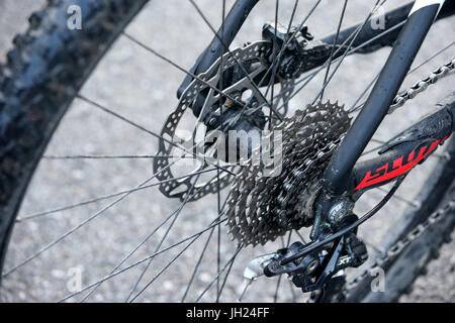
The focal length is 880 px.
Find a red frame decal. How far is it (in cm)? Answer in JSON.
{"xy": [396, 167], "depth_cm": 74.2}
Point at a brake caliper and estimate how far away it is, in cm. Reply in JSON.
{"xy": [295, 49], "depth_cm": 77.6}
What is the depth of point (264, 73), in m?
0.786
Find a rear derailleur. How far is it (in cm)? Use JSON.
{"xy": [319, 261], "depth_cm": 75.2}
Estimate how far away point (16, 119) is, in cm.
56.7
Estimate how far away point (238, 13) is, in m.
0.742
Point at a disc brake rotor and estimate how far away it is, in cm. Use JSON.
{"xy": [210, 100], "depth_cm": 74.2}
